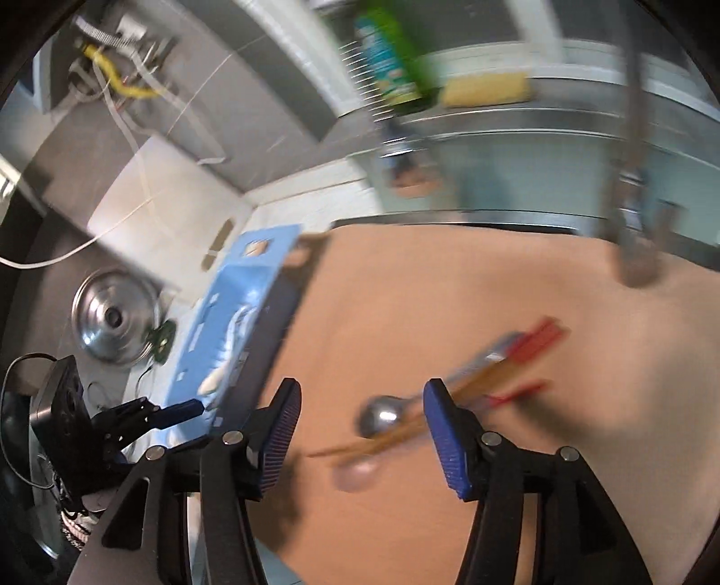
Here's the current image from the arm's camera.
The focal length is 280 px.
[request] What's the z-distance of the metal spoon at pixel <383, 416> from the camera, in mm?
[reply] I'd say 226 millimeters.
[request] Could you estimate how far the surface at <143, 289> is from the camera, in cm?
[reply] The surface at <143, 289> sits about 64.8 centimeters away.
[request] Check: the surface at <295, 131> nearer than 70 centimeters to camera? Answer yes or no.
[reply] yes
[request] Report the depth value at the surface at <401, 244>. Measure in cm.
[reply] The surface at <401, 244> sits about 31.0 centimeters away.
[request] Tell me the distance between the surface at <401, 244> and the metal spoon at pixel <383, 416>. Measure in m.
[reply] It's about 0.189 meters.
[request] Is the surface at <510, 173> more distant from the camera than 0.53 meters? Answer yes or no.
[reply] no
